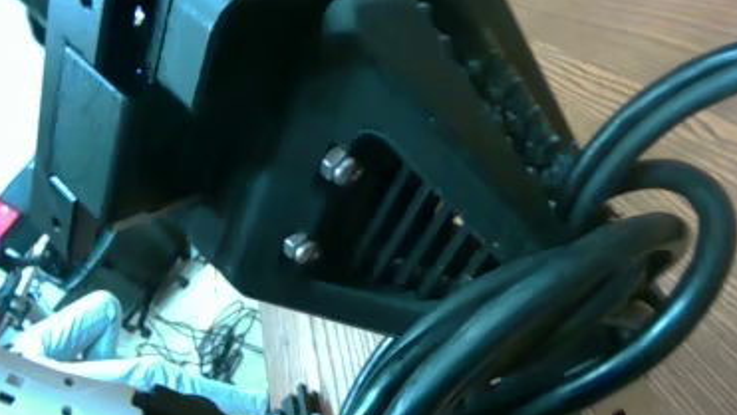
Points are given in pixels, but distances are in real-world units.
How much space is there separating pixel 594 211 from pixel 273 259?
60 mm

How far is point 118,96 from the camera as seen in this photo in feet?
0.311

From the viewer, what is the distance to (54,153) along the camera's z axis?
0.348 ft

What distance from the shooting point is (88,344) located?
2032mm

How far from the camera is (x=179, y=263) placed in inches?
142.40

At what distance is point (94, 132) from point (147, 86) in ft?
0.040

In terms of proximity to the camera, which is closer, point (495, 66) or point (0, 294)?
point (495, 66)

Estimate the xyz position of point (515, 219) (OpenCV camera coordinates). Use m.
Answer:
(0.023, 0.002, 0.103)

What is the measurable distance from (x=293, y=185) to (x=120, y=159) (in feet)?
0.095

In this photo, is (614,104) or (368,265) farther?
(614,104)

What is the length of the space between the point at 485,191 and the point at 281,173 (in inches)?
1.43

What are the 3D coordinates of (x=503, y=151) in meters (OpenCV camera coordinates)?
(0.022, -0.009, 0.104)

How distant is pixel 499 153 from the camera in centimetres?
10.4

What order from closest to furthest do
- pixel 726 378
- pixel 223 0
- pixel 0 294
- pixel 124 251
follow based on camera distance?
pixel 223 0 < pixel 726 378 < pixel 0 294 < pixel 124 251

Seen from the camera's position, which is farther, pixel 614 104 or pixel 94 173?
pixel 614 104

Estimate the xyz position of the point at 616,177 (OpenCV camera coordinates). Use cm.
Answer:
(4.2, -0.5, 10.9)

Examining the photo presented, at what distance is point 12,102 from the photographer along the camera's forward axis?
10.666ft

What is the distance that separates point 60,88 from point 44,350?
84.63 inches

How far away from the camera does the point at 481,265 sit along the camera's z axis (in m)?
0.114

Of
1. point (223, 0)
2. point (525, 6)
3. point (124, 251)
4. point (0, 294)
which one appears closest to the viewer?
point (223, 0)

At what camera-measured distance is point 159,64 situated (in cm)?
9.5

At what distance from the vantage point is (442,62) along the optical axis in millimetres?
103
